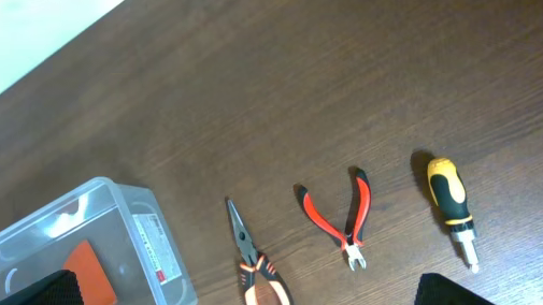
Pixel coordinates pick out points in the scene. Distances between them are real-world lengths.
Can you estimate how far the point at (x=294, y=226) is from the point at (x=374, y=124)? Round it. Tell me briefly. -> Close to 15 cm.
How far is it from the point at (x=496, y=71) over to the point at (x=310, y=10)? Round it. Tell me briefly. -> roughly 22 cm
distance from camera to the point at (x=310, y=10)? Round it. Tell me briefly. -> Approximately 44 cm.
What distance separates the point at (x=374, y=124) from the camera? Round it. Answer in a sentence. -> That's 41 cm.
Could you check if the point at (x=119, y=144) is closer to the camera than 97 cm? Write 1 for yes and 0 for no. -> 1
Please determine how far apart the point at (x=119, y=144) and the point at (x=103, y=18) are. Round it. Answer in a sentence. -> They're about 19 cm apart.
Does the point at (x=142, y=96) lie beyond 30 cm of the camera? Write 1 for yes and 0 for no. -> 1
